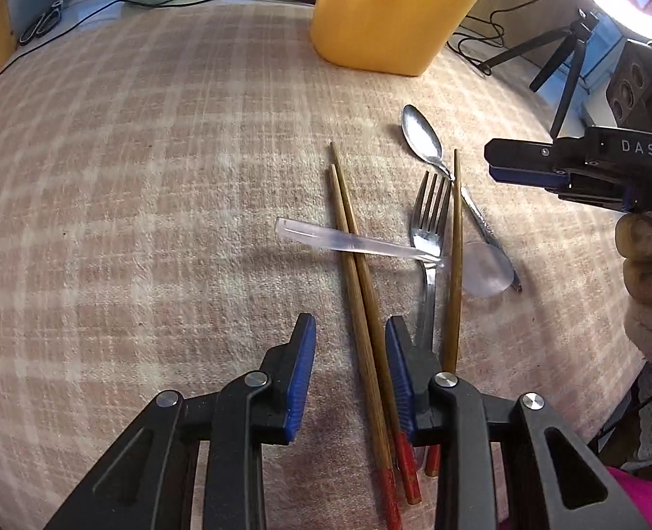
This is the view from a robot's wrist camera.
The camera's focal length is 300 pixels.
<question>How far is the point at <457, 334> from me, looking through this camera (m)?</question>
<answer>I'd estimate 0.155 m.</answer>
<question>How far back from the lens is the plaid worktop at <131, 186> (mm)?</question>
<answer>I'd say 146 mm.</answer>
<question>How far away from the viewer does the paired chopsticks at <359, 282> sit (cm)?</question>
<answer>The camera is 15.6 cm from the paired chopsticks at <359, 282>.</answer>
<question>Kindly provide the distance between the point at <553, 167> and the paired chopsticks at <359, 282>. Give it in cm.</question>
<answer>Approximately 13.2 cm.</answer>
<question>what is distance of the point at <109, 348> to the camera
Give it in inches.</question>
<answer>4.5 in from the camera.</answer>
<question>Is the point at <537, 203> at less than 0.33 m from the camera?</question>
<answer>Yes.</answer>
